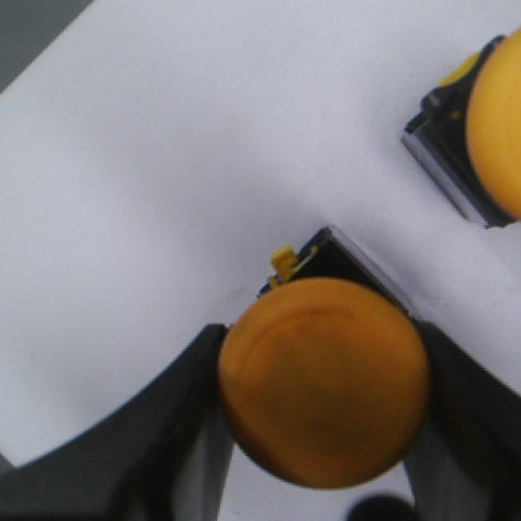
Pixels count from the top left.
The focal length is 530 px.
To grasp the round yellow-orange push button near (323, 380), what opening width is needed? Maybe 0.038 metres.
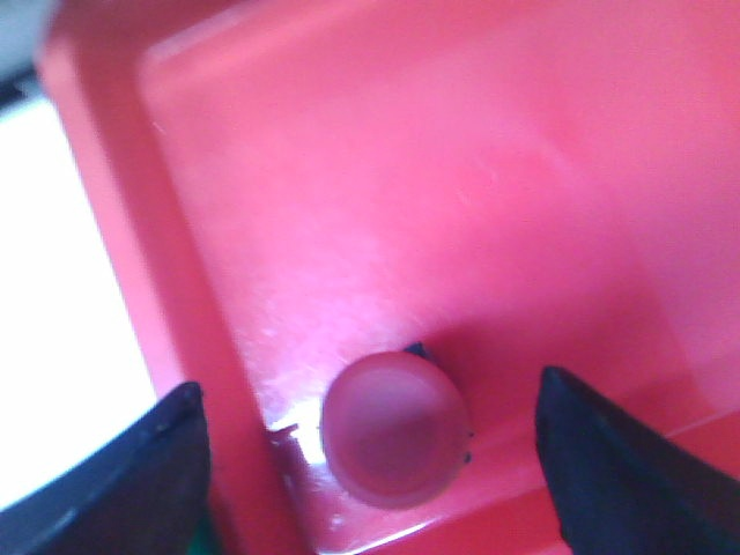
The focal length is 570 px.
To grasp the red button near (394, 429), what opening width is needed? Maybe 0.036 metres.
